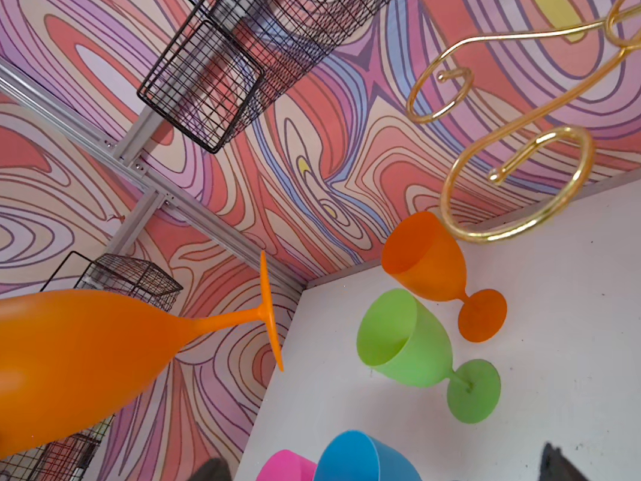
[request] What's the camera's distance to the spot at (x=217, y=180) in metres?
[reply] 0.845 metres.
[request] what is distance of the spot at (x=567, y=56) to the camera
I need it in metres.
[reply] 0.427 metres.
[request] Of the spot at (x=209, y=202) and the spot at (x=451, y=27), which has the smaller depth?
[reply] The spot at (x=451, y=27).
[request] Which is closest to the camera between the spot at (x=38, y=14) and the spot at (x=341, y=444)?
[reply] The spot at (x=341, y=444).
